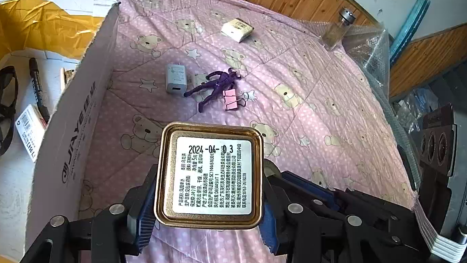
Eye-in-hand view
The estimated width of the square gold metal tin is 2 in.
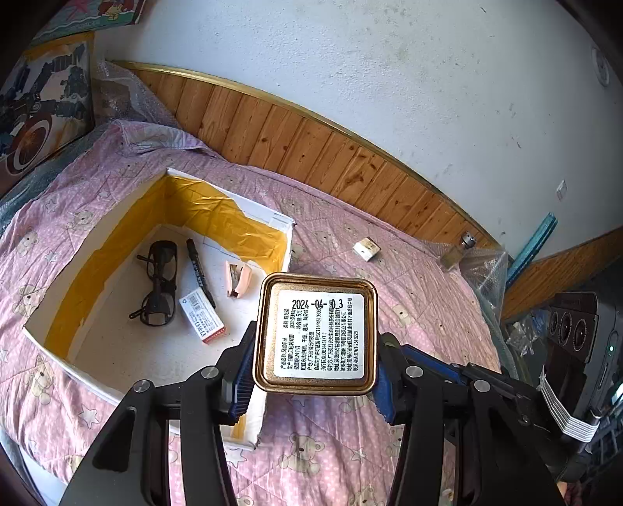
The estimated width of the gold tin is 2 in.
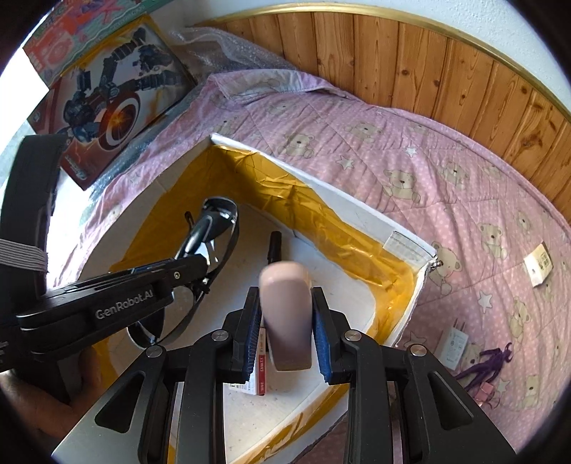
The estimated width of the pale pink stapler is 1 in.
